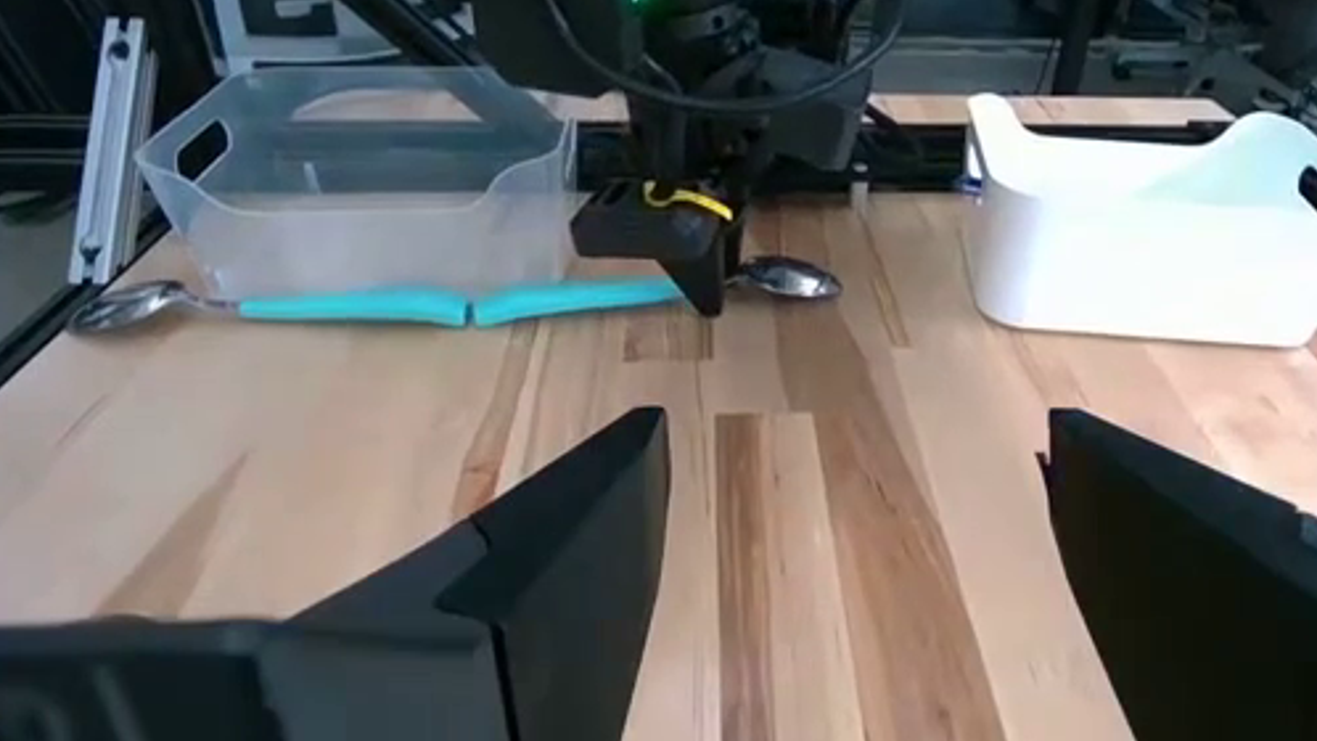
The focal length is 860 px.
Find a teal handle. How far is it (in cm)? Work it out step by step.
Pixel: (360, 305)
Endpoints: (242, 301), (469, 309)
Span in the image = sqrt((469 - 242)**2 + (309 - 301)**2) = 227 px
True span ~ 11.3 cm
Depth = focal length * true span / span in the image = 860 * 11.3 / 227 = 42.8 cm
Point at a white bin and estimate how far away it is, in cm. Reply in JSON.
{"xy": [1143, 239], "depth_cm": 41.0}
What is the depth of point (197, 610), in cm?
28.6
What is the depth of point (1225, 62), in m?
3.110
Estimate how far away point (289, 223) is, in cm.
41.0
